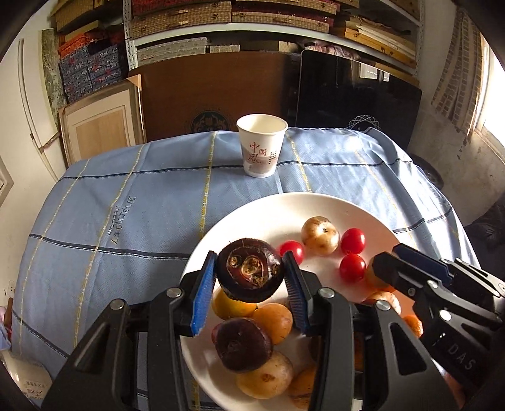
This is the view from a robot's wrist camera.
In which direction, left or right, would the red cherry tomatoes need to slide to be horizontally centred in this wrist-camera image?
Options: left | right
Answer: left
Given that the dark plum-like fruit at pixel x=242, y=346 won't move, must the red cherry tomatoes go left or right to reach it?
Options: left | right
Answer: left
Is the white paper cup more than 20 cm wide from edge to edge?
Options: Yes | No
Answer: No
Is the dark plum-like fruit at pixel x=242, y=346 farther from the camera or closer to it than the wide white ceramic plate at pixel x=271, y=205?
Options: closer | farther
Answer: closer
